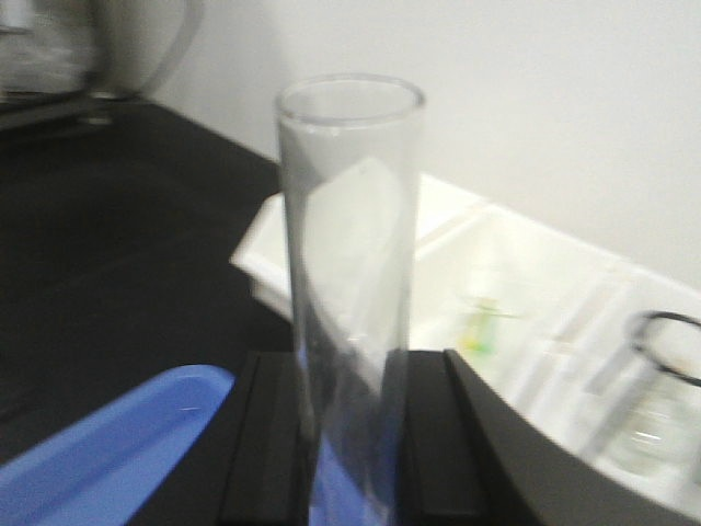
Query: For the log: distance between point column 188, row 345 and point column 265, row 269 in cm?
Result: 10.5
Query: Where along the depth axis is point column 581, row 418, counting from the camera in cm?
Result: 43.6
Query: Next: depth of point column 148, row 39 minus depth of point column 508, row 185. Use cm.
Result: 36.5
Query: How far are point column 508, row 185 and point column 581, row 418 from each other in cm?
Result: 29.6
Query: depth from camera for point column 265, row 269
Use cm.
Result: 54.5
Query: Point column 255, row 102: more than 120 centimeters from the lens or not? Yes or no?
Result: no
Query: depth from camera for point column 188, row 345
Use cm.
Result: 53.3
